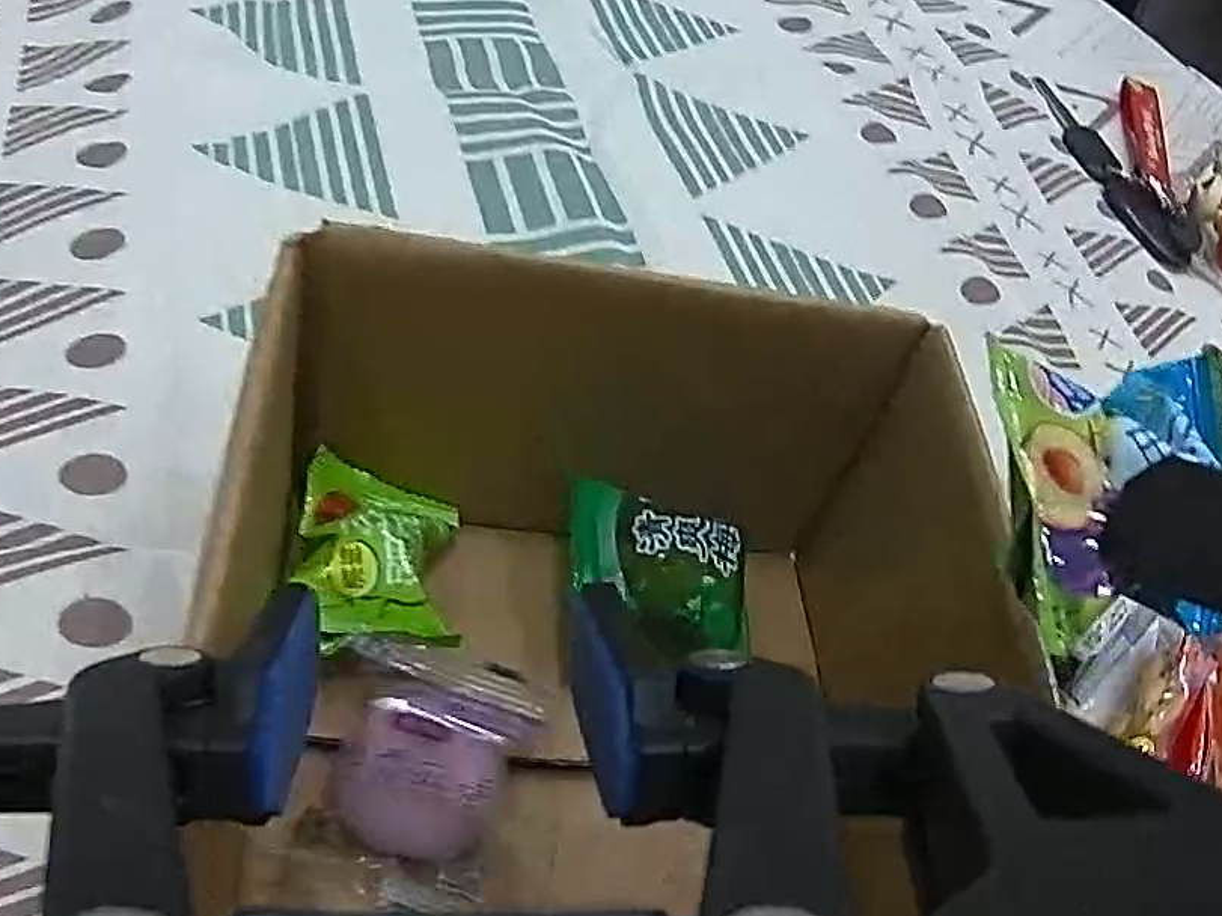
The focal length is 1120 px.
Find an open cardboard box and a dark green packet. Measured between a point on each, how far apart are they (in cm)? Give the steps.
Open cardboard box: at (577, 347), depth ≈ 26.1 cm
Dark green packet: at (663, 555), depth ≈ 26.8 cm
Offset in the image plane ≈ 5.6 cm
Depth offset = 26.8 − 26.1 = 0.7 cm
Straight-line distance = √(offset in the image plane² + depth offset²) = √(5.6² + 0.7²) = 5.6 cm
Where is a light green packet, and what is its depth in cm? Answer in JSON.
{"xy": [371, 549], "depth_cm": 26.1}
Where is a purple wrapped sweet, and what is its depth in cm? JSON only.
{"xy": [419, 761], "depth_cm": 22.5}
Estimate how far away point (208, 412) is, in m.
0.32
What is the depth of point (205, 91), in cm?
43.0
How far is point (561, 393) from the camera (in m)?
0.27
